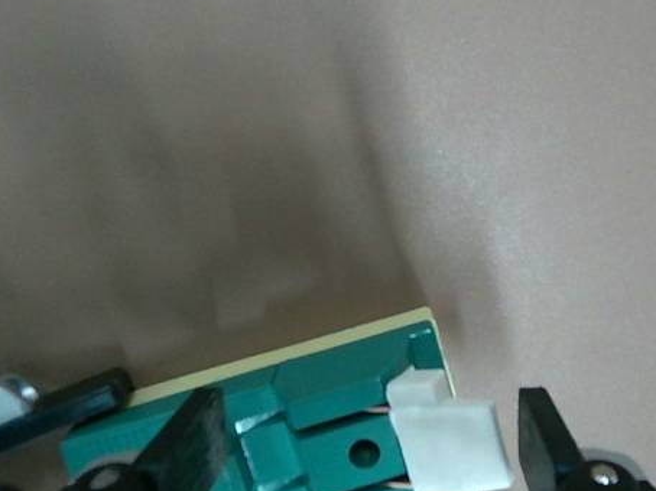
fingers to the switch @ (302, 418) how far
21 millimeters
